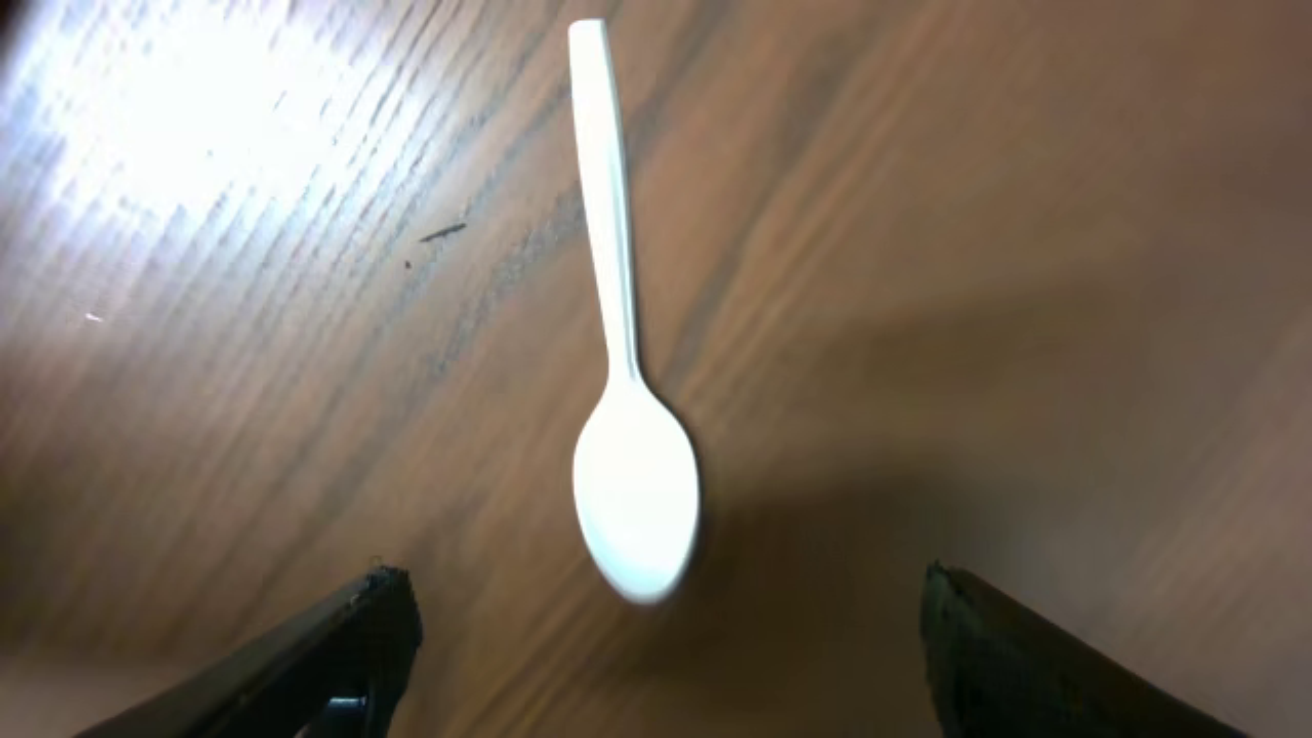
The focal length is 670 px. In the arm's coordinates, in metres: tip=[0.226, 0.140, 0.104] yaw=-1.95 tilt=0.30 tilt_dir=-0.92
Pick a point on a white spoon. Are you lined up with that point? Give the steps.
White spoon: pixel (636, 464)
Where the gripper would land: (600, 411)
Error right in the image ≈ 0.011 m
Error up in the image ≈ -0.016 m
Image right, in the arm's axes = (cos(yaw), sin(yaw)) = (cos(-1.95), sin(-1.95)) = (-0.370, -0.929)
Image up, in the arm's axes = (-sin(yaw), cos(yaw)) = (0.929, -0.370)
Move = error right * image right + error up * image up = 0.011 * (-0.370, -0.929) + (-0.016) * (0.929, -0.370) = (-0.019, -0.004) m
Target = tip + move = (0.226, 0.140) + (-0.019, -0.004) = (0.207, 0.136) m
Distance to move = sqrt((-0.019)^2 + (-0.004)^2) = 0.019 m
Lined up (within 0.02 m)? 0.019 < 0.02, so yes
